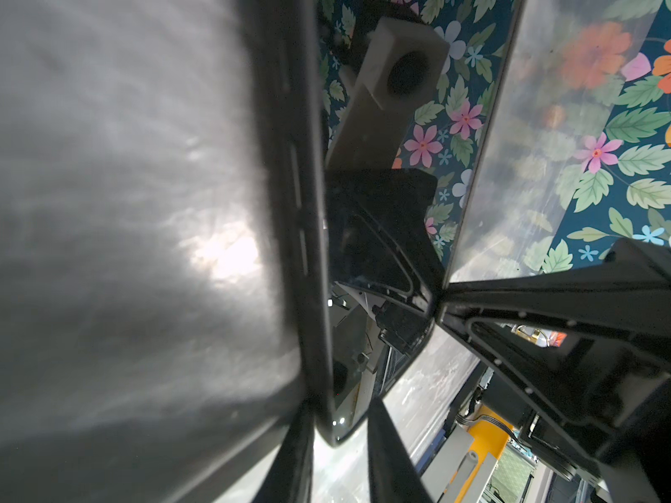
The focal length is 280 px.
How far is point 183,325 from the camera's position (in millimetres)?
51

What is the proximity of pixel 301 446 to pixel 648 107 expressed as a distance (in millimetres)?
666

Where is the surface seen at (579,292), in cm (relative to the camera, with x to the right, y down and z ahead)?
(9.1, 1.4, 10.1)

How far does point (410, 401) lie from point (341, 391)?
12.8cm

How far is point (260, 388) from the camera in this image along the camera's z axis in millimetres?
73

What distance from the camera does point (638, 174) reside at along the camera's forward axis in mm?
455

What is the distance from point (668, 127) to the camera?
0.419 meters

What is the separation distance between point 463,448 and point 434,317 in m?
0.337

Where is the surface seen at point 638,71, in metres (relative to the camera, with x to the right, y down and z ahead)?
(0.473, -0.261, 0.424)

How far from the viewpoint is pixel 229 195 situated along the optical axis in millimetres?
48

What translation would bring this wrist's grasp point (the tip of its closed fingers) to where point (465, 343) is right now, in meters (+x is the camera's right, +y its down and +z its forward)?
(0.054, -0.015, 0.025)

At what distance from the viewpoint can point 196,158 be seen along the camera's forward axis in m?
0.042

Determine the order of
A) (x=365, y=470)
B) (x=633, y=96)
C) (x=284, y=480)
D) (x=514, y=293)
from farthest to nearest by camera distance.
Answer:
(x=633, y=96)
(x=365, y=470)
(x=514, y=293)
(x=284, y=480)

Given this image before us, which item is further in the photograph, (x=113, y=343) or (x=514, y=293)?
(x=514, y=293)

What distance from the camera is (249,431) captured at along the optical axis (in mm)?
76

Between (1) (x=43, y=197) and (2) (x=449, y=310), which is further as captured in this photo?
(2) (x=449, y=310)

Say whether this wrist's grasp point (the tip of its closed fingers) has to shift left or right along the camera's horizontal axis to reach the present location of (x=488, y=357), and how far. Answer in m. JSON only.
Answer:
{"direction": "right", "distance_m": 0.062}

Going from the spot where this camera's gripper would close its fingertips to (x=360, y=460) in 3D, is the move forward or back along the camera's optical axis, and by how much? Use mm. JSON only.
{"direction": "forward", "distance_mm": 66}

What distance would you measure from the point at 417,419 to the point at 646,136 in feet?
1.856

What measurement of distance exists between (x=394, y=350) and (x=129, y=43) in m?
0.111

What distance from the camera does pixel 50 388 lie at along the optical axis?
0.131ft

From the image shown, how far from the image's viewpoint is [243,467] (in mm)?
81

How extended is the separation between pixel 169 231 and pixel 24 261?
0.015 meters

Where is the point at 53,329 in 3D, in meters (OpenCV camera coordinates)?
(-0.037, 0.010, 0.038)

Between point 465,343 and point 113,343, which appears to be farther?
point 465,343

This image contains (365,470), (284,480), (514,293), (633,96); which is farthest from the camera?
(633,96)

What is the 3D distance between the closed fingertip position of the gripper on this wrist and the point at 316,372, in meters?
0.023
